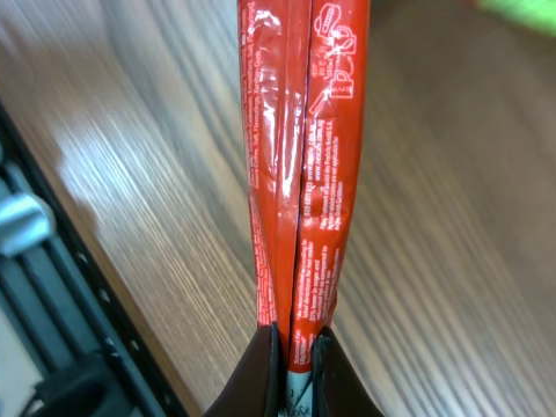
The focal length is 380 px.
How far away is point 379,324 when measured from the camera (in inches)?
9.14

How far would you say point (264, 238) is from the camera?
0.085 metres

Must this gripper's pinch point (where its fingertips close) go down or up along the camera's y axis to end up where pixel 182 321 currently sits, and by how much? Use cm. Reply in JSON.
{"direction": "down", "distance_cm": 3.9}

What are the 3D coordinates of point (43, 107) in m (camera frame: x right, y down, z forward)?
(-0.155, -0.067, 0.254)

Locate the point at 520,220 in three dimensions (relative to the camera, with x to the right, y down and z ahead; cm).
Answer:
(14.8, 0.7, 22.0)

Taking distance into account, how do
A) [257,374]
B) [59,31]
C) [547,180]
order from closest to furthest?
1. [257,374]
2. [547,180]
3. [59,31]

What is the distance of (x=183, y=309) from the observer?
0.247 metres

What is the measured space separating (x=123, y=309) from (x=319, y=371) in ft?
0.699

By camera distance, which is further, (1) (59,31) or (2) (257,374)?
(1) (59,31)

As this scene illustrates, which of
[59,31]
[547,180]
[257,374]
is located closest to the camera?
[257,374]

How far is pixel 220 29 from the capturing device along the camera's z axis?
9.37 inches

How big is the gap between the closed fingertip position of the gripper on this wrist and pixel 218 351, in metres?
0.167

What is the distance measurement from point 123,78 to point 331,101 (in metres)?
0.215

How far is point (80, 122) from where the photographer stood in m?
0.252

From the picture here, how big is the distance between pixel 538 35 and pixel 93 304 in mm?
317

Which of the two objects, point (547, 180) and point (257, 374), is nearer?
point (257, 374)

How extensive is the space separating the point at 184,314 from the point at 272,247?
0.185m

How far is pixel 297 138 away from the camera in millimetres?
77

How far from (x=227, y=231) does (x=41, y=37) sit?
0.582ft

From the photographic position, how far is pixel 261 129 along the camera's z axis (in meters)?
0.081

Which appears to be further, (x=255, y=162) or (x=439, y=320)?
(x=439, y=320)

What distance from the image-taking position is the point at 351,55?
0.072 meters

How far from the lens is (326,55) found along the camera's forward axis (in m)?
0.073

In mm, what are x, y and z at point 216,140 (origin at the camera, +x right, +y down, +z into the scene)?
(-39, -43, 241)

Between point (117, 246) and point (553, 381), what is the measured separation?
28.8 cm

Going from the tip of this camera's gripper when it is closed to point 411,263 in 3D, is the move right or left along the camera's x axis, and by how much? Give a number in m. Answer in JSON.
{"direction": "right", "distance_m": 0.078}

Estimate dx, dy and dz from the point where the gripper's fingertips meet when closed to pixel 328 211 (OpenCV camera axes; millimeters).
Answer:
(6, -34, -17)
